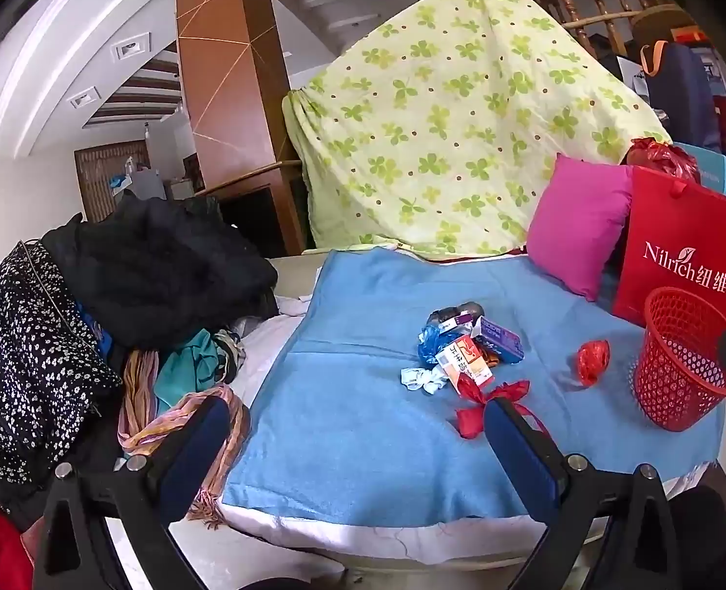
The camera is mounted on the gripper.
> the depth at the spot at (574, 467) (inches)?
roughly 2.2in
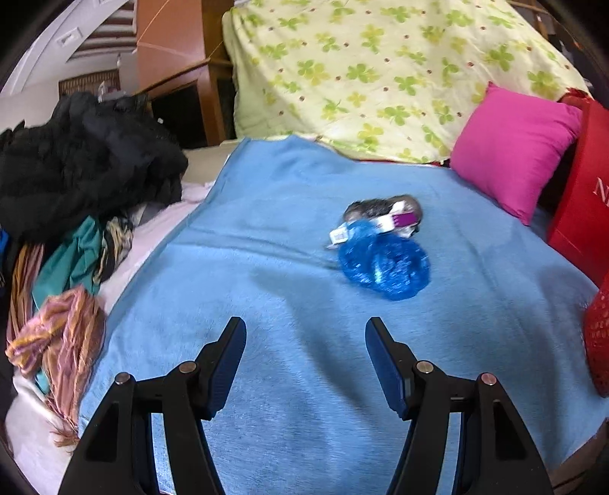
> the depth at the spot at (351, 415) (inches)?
roughly 5.9in
